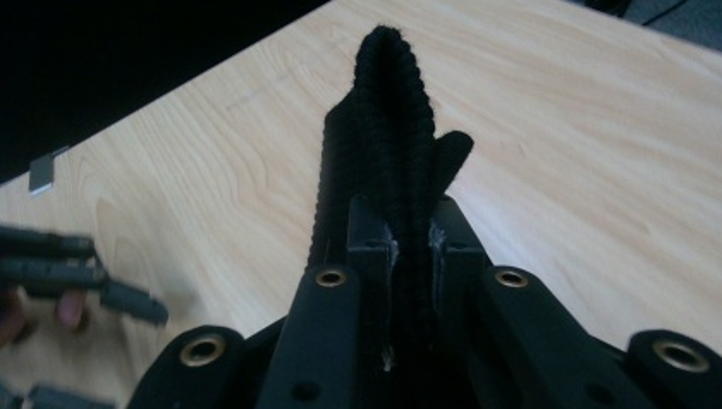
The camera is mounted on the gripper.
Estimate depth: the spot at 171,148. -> about 35.5 cm
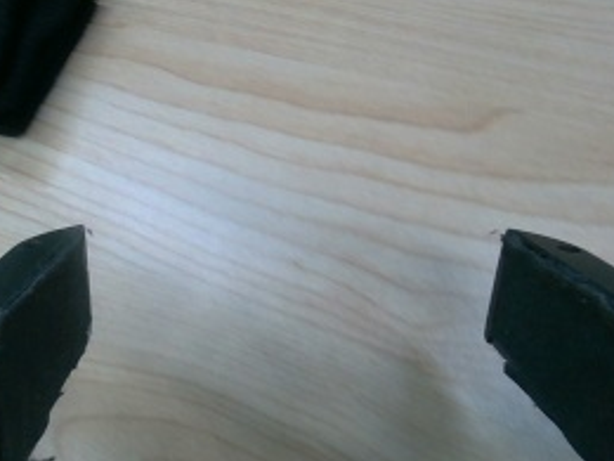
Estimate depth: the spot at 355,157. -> about 15.4 cm
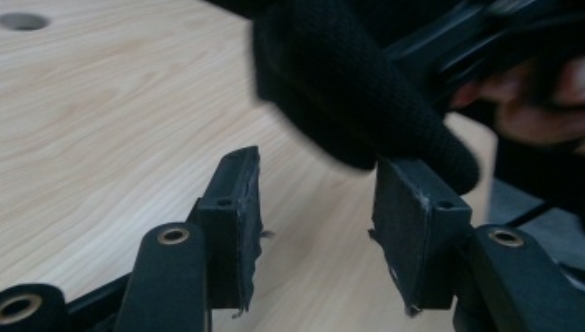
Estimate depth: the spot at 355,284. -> about 23.8 cm
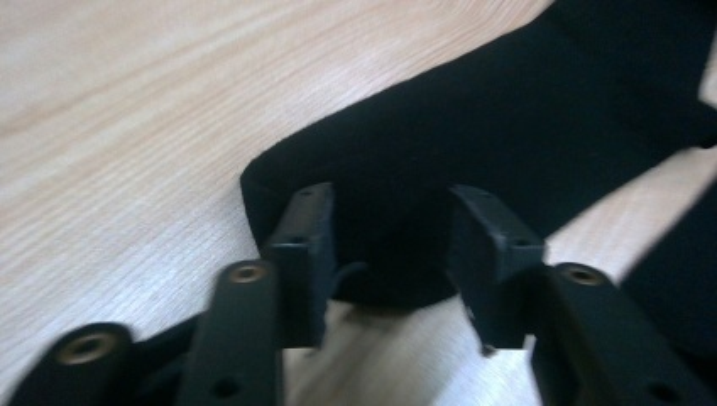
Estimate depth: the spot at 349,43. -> about 15.4 cm
